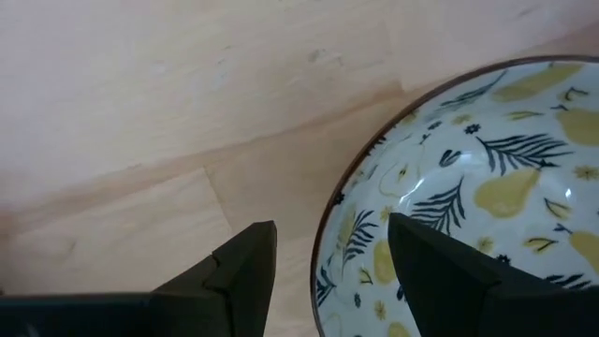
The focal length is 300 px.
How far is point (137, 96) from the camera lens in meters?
0.135

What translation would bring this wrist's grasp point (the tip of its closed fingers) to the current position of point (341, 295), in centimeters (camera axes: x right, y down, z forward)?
(0.4, 2.6, 0.2)

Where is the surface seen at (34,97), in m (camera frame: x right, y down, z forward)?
(-0.119, -0.033, 0.134)

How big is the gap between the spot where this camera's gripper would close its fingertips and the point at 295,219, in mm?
44

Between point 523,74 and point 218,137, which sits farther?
point 218,137

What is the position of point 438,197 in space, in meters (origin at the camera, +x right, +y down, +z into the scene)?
(0.063, 0.012, 0.138)

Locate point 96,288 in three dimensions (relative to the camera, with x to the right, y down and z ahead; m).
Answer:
(-0.107, 0.061, 0.157)

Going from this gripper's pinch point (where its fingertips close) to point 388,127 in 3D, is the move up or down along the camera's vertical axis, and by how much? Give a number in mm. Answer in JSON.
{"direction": "up", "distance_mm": 31}

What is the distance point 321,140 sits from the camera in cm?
14.2

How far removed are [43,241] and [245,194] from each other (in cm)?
10.4

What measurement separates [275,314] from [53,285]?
116 millimetres

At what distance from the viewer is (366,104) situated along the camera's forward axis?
0.455 feet

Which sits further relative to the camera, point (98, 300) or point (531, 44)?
point (531, 44)

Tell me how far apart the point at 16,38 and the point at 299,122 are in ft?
0.412

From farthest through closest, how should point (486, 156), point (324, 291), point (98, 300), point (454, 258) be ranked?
point (486, 156), point (324, 291), point (454, 258), point (98, 300)

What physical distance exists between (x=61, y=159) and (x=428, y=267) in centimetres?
16.1

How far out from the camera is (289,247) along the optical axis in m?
0.154

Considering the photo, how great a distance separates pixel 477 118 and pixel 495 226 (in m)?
0.057

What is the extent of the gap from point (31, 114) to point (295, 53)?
122 millimetres

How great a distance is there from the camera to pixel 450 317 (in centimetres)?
7.0

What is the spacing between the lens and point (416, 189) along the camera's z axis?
0.449 feet

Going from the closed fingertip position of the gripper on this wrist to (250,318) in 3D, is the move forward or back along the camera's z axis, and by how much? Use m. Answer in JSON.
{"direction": "back", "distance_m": 0.035}

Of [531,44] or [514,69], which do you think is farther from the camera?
[531,44]

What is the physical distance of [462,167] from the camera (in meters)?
0.133

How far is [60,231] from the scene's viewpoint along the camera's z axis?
148 mm

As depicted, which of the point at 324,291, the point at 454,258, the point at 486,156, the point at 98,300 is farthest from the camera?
the point at 486,156

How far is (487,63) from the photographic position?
0.439 feet
